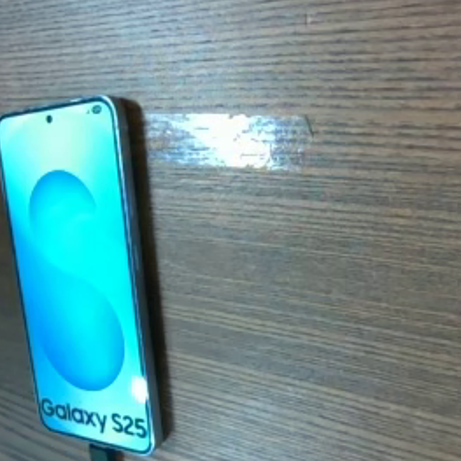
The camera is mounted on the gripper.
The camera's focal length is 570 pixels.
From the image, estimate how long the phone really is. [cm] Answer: ~14.1 centimetres
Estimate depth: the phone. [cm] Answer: ~22.3 centimetres
